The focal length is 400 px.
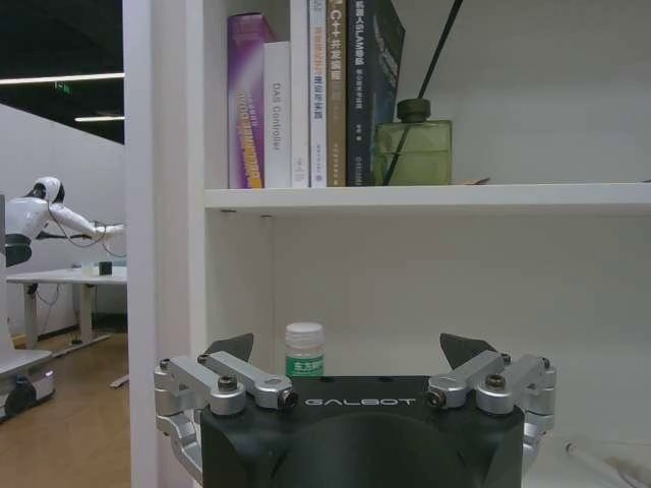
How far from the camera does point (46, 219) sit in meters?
2.52

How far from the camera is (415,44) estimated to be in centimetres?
58.7

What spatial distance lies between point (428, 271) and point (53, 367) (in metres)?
3.40

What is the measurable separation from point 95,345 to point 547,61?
13.249ft

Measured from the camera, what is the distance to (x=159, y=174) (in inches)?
26.58

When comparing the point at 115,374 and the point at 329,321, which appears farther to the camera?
the point at 115,374

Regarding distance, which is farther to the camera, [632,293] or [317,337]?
[632,293]

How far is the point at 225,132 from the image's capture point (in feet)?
1.47

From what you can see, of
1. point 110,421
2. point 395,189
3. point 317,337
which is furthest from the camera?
point 110,421

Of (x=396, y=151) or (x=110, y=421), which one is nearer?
(x=396, y=151)

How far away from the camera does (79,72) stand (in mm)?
5741

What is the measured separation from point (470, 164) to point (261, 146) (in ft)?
1.02

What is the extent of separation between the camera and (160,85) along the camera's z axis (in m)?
0.67

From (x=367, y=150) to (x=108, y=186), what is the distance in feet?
15.86

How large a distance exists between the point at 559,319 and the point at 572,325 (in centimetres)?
1.9

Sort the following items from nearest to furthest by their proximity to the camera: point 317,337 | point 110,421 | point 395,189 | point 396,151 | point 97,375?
1. point 395,189
2. point 317,337
3. point 396,151
4. point 110,421
5. point 97,375

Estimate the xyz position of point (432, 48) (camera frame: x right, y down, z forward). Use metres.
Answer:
(0.159, -0.293, 0.584)

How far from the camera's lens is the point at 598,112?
553 millimetres

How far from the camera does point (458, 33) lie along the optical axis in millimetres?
577

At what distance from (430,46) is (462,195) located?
13.21 inches

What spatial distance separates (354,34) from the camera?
1.380ft

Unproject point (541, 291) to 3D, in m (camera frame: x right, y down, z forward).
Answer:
(0.314, 0.061, 0.576)

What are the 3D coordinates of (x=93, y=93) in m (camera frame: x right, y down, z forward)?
(-3.502, -2.370, 6.082)
